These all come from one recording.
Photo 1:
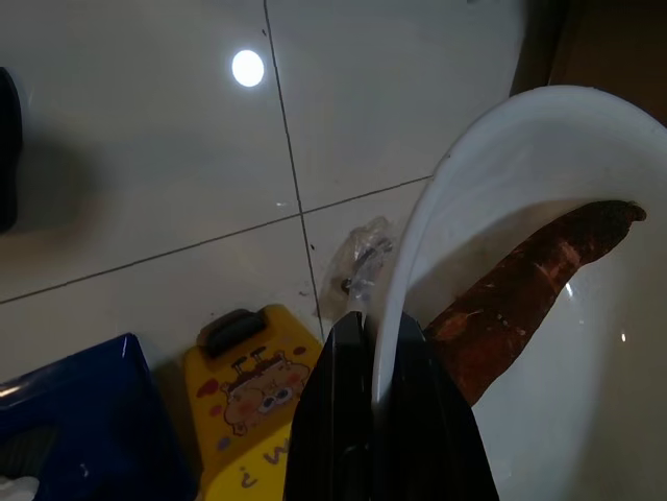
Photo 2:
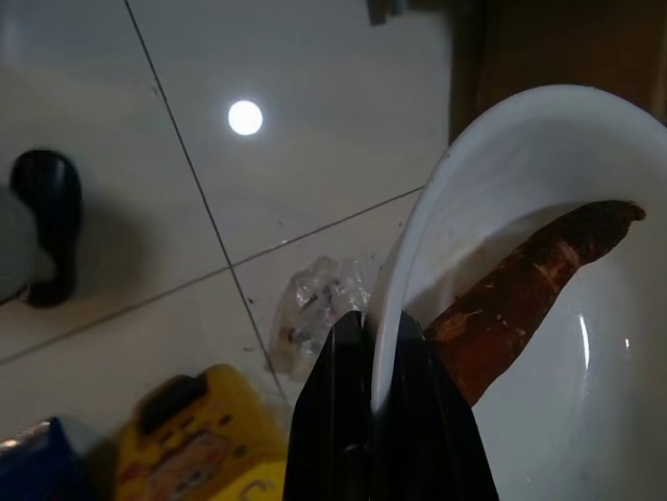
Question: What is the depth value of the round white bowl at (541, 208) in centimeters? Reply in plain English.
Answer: Somewhere near 15.0 centimetres.

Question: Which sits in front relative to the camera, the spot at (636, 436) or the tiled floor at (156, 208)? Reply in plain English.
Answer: I'd say the spot at (636, 436).

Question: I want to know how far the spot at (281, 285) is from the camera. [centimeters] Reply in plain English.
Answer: I'd estimate 68.3 centimetres.

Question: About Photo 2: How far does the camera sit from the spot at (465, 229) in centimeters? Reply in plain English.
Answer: 13.9 centimetres.

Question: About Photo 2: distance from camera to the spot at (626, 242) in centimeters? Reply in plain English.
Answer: It's roughly 16.1 centimetres from the lens.

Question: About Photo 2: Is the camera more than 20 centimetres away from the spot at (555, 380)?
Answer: No.

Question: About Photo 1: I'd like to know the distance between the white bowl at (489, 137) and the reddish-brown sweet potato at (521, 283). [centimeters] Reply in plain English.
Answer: Around 4.5 centimetres.

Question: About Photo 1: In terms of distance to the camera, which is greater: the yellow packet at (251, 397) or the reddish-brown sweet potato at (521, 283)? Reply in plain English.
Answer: Farther: the yellow packet

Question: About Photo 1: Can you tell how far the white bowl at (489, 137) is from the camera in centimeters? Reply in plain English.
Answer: I'd estimate 10.5 centimetres.

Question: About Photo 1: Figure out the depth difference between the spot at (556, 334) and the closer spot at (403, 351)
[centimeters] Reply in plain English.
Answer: 8.5 centimetres more distance.

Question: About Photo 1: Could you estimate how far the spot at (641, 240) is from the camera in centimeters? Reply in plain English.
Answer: The spot at (641, 240) sits about 16.1 centimetres away.

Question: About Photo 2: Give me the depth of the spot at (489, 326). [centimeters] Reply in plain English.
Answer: Depth: 11.2 centimetres.

